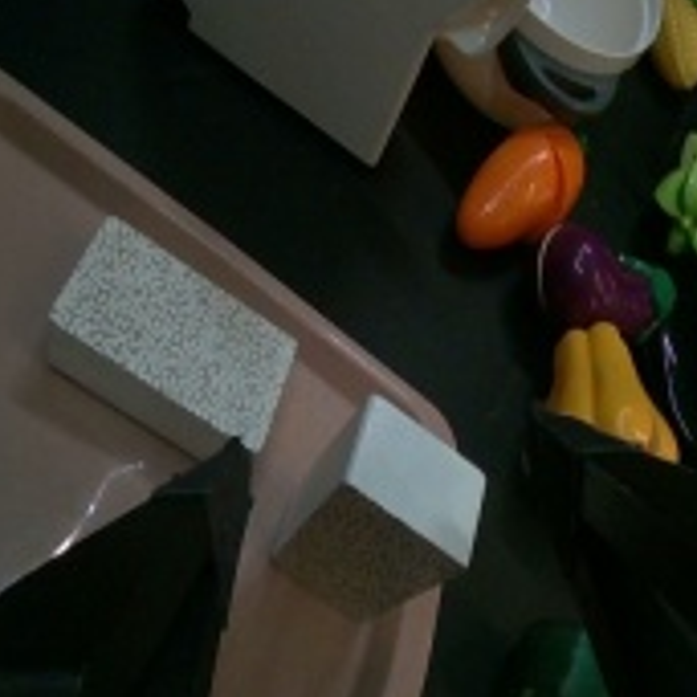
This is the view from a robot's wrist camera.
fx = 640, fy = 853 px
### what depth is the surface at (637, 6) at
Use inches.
12.5 in

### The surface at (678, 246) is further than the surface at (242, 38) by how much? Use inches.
2.0 in

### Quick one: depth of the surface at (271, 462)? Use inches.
8.7 in

